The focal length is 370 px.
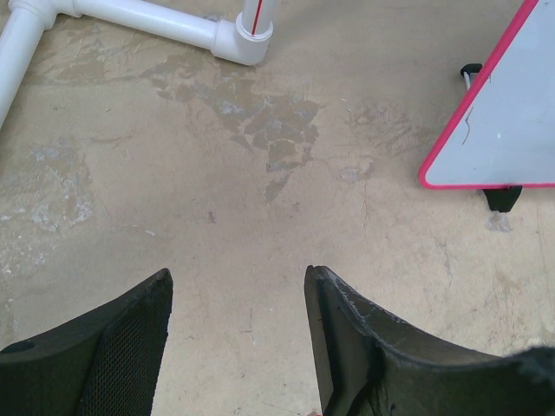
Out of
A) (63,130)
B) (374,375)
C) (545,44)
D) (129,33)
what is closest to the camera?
(374,375)

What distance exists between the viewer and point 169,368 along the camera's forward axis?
11.45 inches

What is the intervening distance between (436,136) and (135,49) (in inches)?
12.60

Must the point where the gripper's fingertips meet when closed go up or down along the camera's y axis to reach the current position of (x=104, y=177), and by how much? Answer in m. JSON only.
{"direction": "up", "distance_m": 0.052}

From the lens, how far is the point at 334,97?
38.8 cm

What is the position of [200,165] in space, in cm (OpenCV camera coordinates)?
(-7.0, -3.9, 33.7)

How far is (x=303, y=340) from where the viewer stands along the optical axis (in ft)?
1.055

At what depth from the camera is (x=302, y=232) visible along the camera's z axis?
1.131ft

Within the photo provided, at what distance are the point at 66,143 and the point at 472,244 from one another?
0.398 metres

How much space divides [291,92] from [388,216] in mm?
157

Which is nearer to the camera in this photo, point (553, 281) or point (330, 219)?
point (330, 219)

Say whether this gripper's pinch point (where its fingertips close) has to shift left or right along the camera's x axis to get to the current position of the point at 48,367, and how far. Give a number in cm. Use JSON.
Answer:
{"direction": "left", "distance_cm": 2.6}

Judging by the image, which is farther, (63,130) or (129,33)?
(129,33)

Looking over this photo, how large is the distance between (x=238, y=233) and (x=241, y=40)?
0.171 metres

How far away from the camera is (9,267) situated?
280mm

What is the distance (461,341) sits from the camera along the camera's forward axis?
0.357 meters

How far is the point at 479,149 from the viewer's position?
0.332 m

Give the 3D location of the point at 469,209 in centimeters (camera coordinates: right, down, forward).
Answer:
(20.1, 0.1, 39.5)

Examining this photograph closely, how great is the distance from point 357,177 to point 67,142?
0.268 m

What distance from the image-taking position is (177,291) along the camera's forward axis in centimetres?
30.6

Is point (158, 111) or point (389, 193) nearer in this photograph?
point (158, 111)

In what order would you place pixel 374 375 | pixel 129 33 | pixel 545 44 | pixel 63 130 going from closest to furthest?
pixel 374 375 → pixel 545 44 → pixel 63 130 → pixel 129 33

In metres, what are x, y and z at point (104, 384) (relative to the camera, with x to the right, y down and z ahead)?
(-0.039, 0.040, 0.083)

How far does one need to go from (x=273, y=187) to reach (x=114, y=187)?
0.141 meters

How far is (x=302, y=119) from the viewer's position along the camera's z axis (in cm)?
37.3

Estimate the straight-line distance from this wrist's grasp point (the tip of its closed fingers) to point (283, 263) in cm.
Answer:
18.8

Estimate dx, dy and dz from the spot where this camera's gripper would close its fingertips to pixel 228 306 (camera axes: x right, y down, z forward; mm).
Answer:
(-29, 58, 166)
